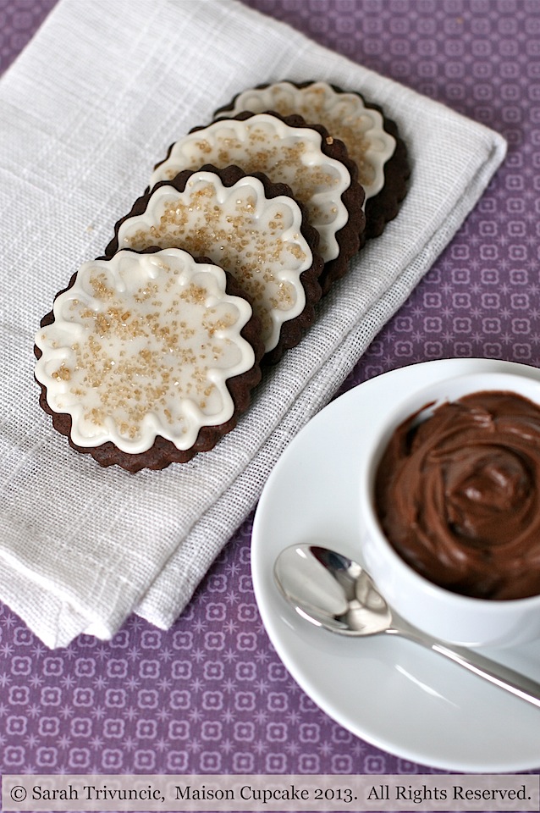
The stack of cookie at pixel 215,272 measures 6.0 cm across.
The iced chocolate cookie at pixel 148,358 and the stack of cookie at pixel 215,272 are 3.0 cm apart.
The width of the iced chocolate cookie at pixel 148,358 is 6.2 cm.
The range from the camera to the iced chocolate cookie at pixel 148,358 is 34.8 cm.
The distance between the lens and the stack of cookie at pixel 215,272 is 35.0 cm.
